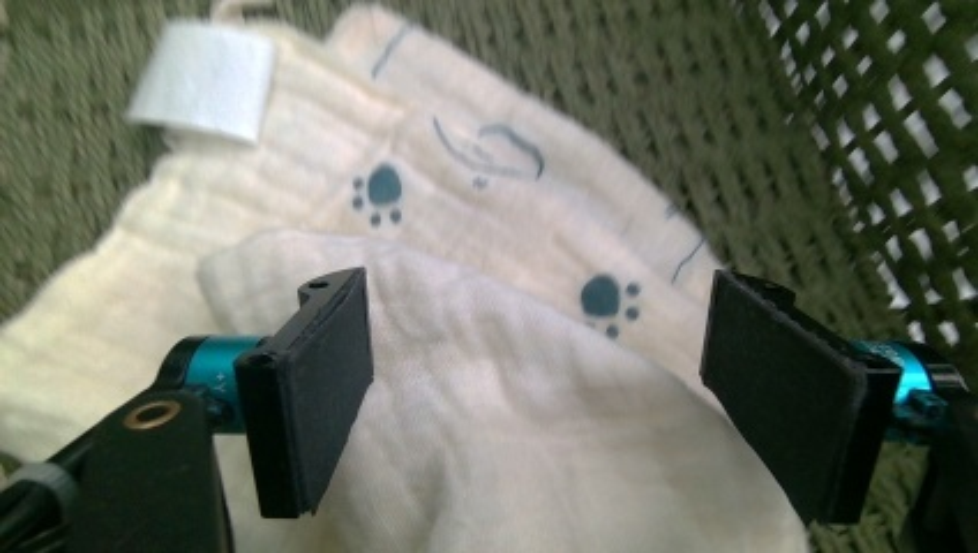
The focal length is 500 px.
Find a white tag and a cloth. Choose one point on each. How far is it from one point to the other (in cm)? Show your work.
White tag: pixel (206, 84), depth ≈ 15.3 cm
Cloth: pixel (409, 155), depth ≈ 15.7 cm
Offset across the image ≈ 6.6 cm
Depth offset = 15.7 - 15.3 = 0.4 cm
Distance = √(offset across the image² + depth offset²) = √(6.6² + 0.4²) = 6.6 cm
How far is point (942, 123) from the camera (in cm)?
13.0
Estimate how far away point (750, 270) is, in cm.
15.3
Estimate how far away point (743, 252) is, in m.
0.153
